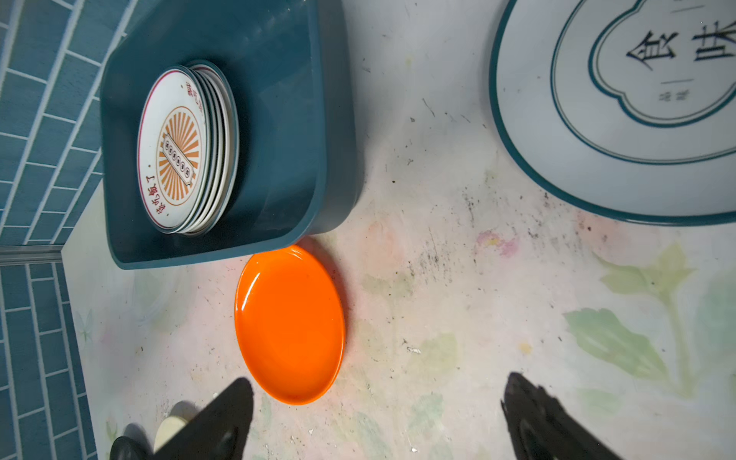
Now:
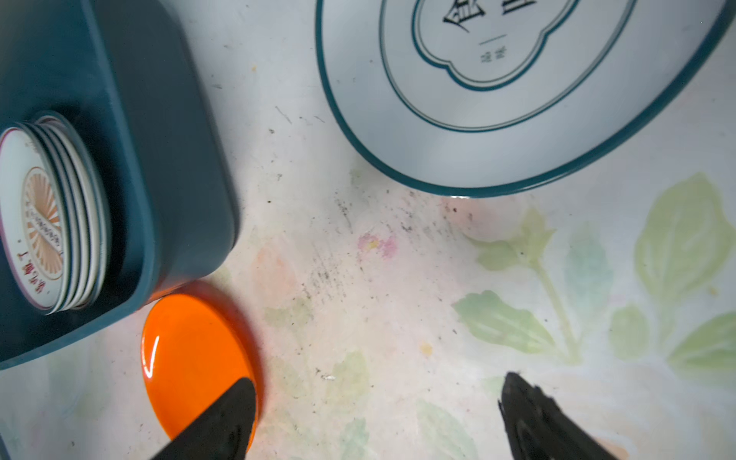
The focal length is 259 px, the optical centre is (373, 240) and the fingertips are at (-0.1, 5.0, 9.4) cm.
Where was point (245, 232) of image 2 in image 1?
[362, 203]
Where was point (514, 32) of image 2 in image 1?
[702, 79]
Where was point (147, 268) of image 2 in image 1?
[308, 219]
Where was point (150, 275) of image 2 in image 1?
[308, 225]
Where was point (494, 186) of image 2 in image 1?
[640, 215]
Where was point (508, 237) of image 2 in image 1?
[641, 265]
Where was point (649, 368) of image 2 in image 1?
out of view
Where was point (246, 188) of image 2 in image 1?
[372, 165]
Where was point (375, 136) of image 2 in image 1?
[529, 144]
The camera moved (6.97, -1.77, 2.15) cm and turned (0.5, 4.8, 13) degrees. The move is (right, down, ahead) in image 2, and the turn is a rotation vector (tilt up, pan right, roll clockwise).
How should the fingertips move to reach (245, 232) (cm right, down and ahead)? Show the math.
Same point in image 1: (362, 203)
Lens distortion: small
Without the rotation = (362, 203) rotated by (-0.5, -4.8, -13) degrees = (332, 211)
Shift in x = 332 - 245 = 87 px
Pixels from centre = 332 - 373 = -41 px
Depth = (focal length * move right - pixels from centre * move ahead) / shift = (259 * 6.97 - (-41) * 2.15) / 87 = (1805.23 - (-88.15)) / 87 = 1893.38 / 87 = 21.8 cm
Right of the camera = (x - centre x) * depth / focal length = (245 - 373) * 21.8 / 259 = -10.8 cm
Down from the camera = (y - centre y) * depth / focal length = (232 - 240) * 21.8 / 259 = -0.7 cm
Offset = (right, down, depth) - fingertips = (-10.8, -0.7, 21.8) - (-0.1, 5.0, 9.4) = (-10.7, -5.7, 12.4) cm
Between the fingers? no
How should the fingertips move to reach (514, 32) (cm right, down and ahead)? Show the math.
Same point in image 1: (702, 79)
Lens distortion: small
Without the rotation = (702, 79) rotated by (-0.5, -4.8, -13) degrees = (611, 35)
Shift in x = 611 - 514 = 97 px
Pixels from centre = 611 - 373 = 238 px
Depth = (focal length * move right - pixels from centre * move ahead) / shift = (259 * 6.97 - 238 * 2.15) / 97 = (1805.23 - 511.7) / 97 = 1293.53 / 97 = 13.3 cm
Right of the camera: about 7.1 cm
Down from the camera: about -10.0 cm
Offset = (right, down, depth) - fingertips = (7.1, -10.0, 13.3) - (-0.1, 5.0, 9.4) = (7.2, -15.0, 3.9) cm
Between the fingers? no
